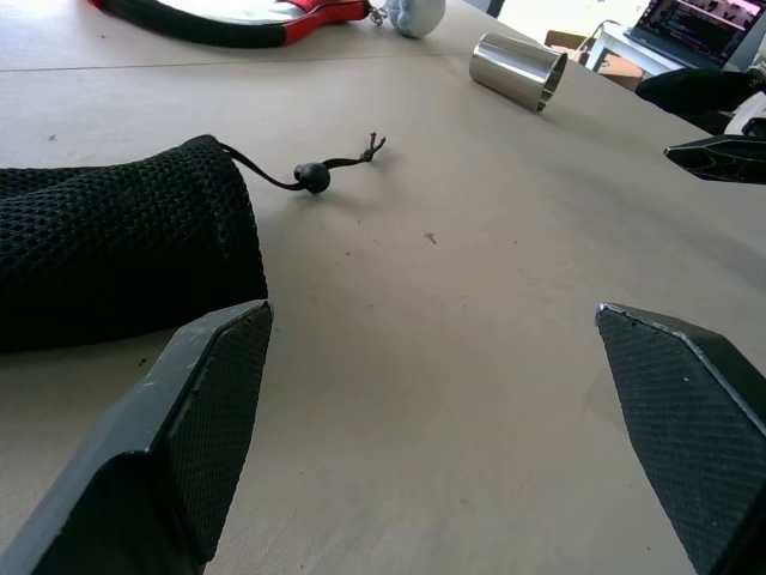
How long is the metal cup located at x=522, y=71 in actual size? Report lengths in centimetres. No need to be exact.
close to 8 cm

